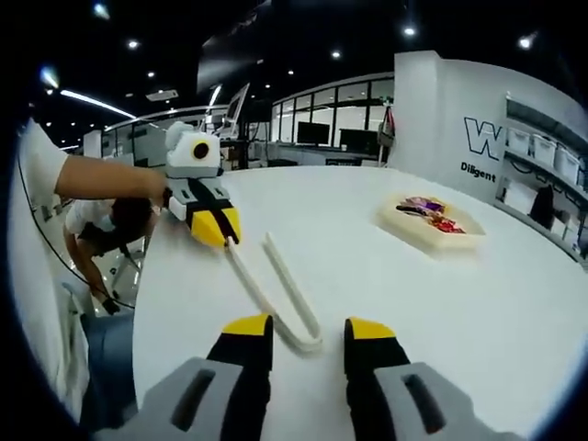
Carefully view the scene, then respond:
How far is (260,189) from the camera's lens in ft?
1.42

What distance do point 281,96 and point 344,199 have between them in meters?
5.67

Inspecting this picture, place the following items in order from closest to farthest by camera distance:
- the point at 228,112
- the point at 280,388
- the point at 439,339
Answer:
1. the point at 280,388
2. the point at 439,339
3. the point at 228,112

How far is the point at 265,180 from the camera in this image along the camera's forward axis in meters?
0.52

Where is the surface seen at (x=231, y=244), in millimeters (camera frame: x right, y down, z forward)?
(-76, 14, 188)

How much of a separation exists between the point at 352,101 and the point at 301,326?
4.28 m

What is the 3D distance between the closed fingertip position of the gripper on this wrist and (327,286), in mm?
39

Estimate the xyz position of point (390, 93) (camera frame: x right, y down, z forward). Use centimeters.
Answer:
(150.7, -245.1, 254.9)

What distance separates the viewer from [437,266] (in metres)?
0.19

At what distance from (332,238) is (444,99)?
285.0 centimetres

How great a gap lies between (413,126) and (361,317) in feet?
8.80

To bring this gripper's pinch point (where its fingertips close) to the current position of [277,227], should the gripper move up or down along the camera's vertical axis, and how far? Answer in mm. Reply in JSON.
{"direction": "up", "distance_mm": 60}

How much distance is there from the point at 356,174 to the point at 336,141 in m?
3.65

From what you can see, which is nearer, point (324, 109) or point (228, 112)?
point (228, 112)

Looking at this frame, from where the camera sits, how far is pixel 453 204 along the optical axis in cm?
49.1

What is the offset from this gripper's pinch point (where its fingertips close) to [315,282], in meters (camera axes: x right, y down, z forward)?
(-0.002, -0.009, 0.042)

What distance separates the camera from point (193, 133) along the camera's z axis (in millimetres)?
197

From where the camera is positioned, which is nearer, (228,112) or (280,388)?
(280,388)

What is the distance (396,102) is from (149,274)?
2.98 m

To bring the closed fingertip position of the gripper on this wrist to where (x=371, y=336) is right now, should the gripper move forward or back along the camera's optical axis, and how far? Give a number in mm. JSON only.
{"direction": "back", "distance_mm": 47}

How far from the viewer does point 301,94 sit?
4280mm

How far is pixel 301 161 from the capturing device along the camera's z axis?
2.48 meters

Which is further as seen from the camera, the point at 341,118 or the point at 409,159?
the point at 341,118

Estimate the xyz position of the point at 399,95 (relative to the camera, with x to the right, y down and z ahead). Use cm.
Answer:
(129.4, -187.3, 194.2)

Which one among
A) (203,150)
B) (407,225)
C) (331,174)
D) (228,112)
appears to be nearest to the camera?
(203,150)

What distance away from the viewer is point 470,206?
0.52 meters

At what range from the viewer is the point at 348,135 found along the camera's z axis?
3.02m
